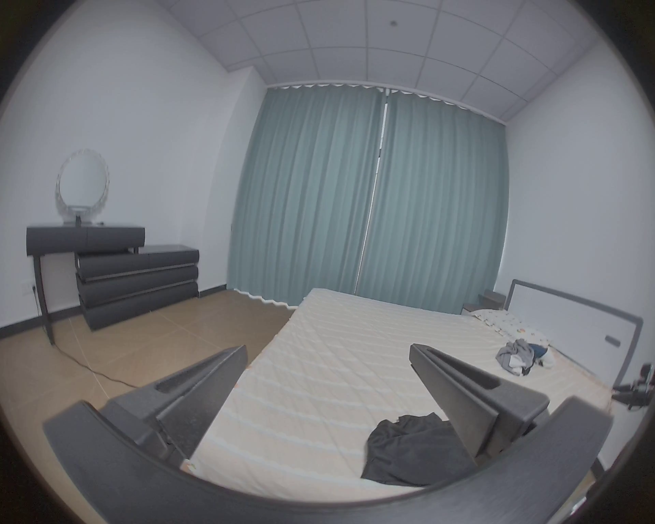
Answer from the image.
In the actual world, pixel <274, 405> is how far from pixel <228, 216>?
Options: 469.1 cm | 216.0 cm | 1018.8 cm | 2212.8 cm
216.0 cm
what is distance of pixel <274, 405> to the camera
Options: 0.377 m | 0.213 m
0.377 m
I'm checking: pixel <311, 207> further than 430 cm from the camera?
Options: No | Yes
No
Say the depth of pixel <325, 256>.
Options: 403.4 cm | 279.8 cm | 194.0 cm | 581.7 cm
194.0 cm
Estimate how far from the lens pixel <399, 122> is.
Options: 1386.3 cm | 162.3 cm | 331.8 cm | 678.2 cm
162.3 cm
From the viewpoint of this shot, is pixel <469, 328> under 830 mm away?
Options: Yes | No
No
